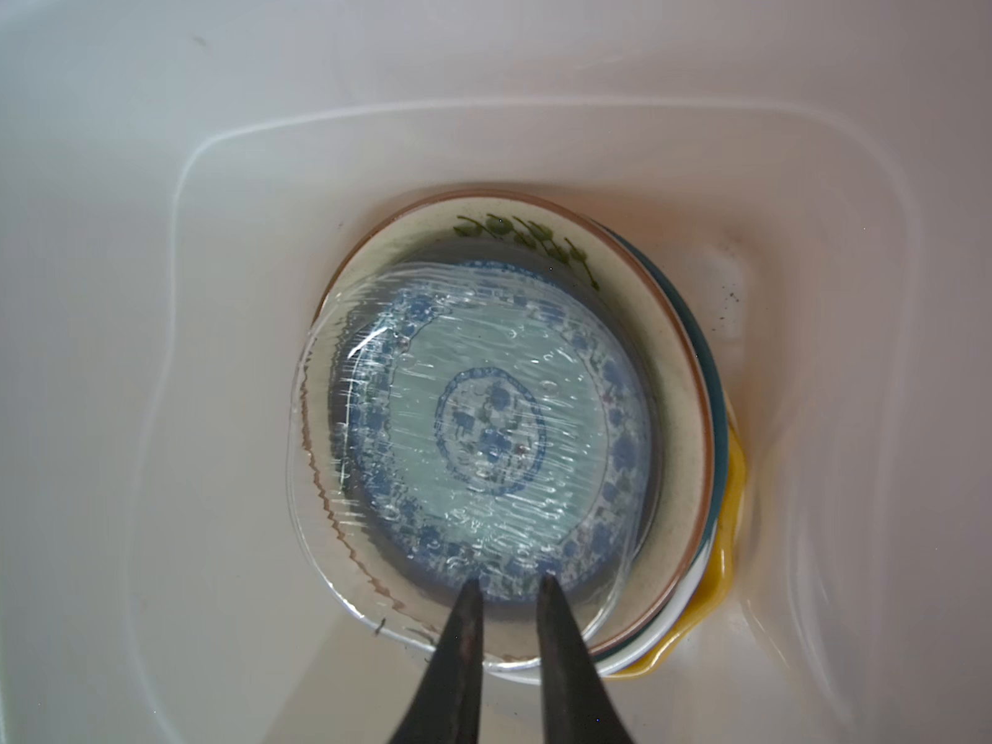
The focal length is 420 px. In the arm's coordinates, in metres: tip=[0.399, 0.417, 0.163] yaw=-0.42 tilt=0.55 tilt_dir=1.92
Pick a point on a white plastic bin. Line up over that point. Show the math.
White plastic bin: at (224, 179)
Spot straight below the gripper: (503, 601)
Offset right in the picture ~ -0.106 m
Offset up in the picture ~ 0.104 m
Picture right, in the arm's axes = (cos(yaw), sin(yaw)) = (cos(-0.42), sin(-0.42)) = (0.913, -0.408)
Picture up, in the arm's axes = (-sin(yaw), cos(yaw)) = (0.408, 0.913)
Move = offset right * picture right + offset up * picture up = -0.106 * (0.913, -0.408) + 0.104 * (0.408, 0.913) = (-0.054, 0.138) m
Target = tip + move = (0.399, 0.417) + (-0.054, 0.138) = (0.345, 0.555) m
Distance to move = sqrt((-0.054)**2 + 0.138**2) = 0.148 m
Lined up to begin with (within 0.02 m)? 0.148 >= 0.02, so no
